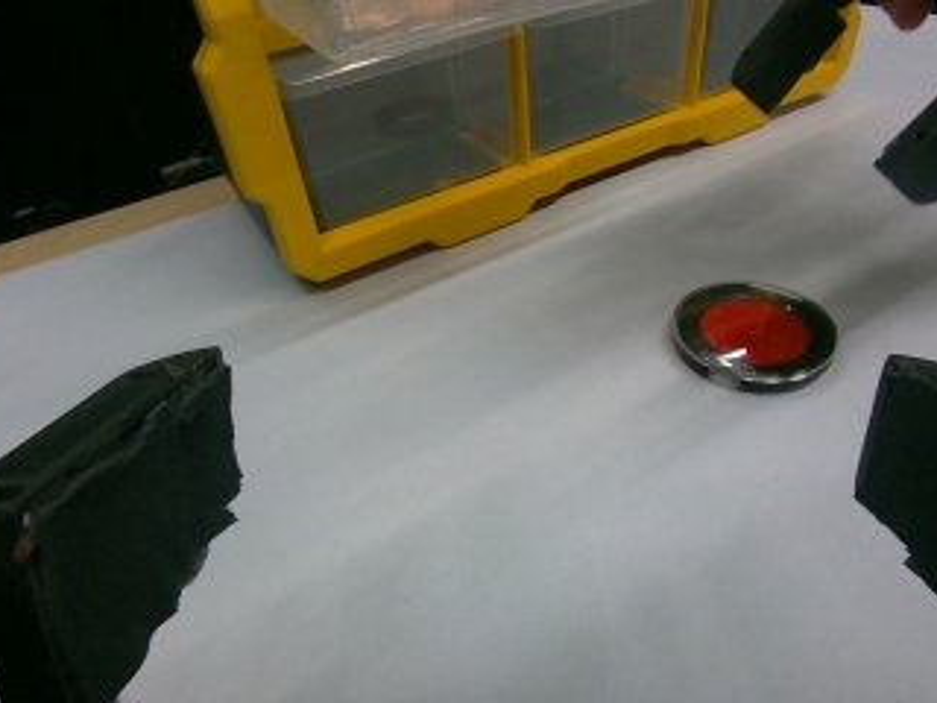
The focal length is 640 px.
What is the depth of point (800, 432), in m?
0.22
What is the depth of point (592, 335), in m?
0.27
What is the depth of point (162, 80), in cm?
163.0
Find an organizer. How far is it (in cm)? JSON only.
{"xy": [396, 153], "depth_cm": 30.0}
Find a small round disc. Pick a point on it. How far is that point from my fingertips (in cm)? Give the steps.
Where the fingertips would meet: pixel (540, 394), depth ≈ 11.4 cm
Small round disc: pixel (756, 332), depth ≈ 24.8 cm
Forward = object depth - fingertip depth = 24.8 - 11.4 = 13.4 cm
Right of the fingertips ≈ 9.6 cm
Down from the fingertips ≈ -1.5 cm
Total distance = √(forward² + right² + down²) = √(13.4² + 9.6² + (-1.5)²) = 16.6 cm
